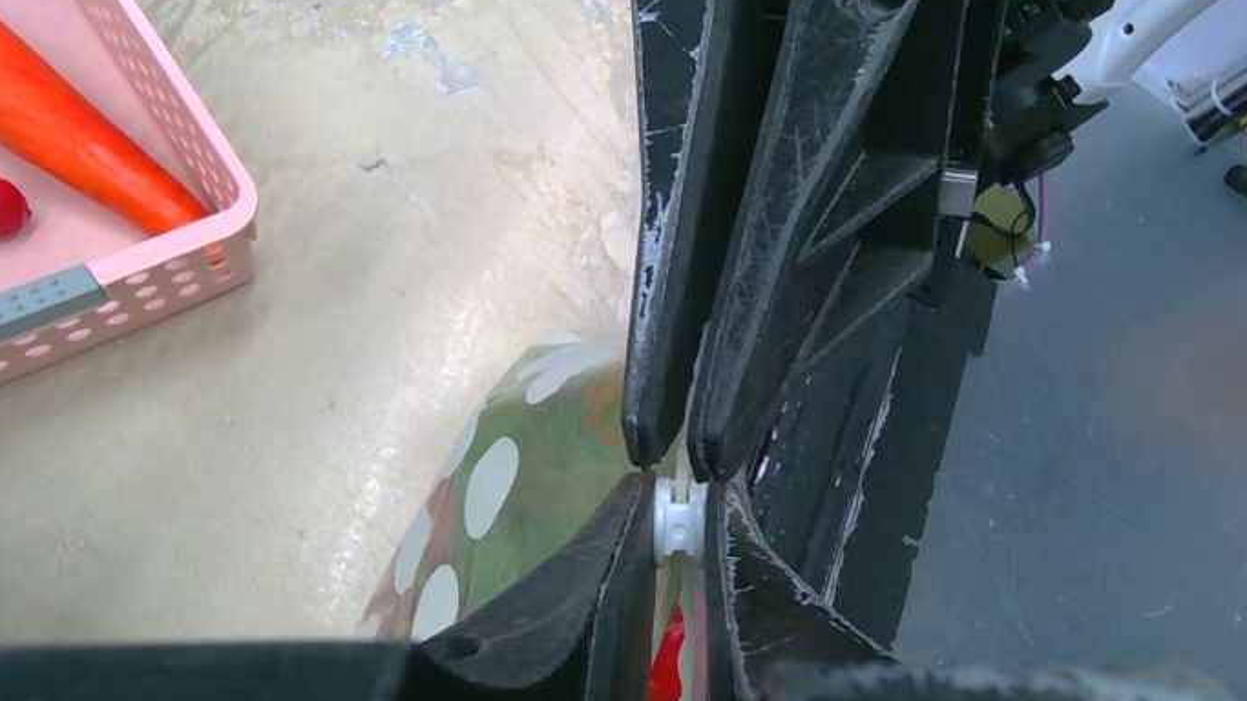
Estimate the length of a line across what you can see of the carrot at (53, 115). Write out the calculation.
Physical span ≈ 3.7 cm
Opposite edges: (18, 156), (75, 92)
Span in the image = √((75 - 18)² + (156 - 92)²) = 86 px
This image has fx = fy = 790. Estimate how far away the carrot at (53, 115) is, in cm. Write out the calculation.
Distance = focal length × physical span / span in the image = 790 × 3.7 / 86 = 34.0 cm
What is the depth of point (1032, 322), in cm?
57.5
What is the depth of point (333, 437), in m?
0.38
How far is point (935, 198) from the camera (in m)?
0.16
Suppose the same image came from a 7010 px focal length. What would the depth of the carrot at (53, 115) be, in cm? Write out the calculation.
Distance = focal length × physical span / span in the image = 7010 × 3.7 / 86 = 301.6 cm
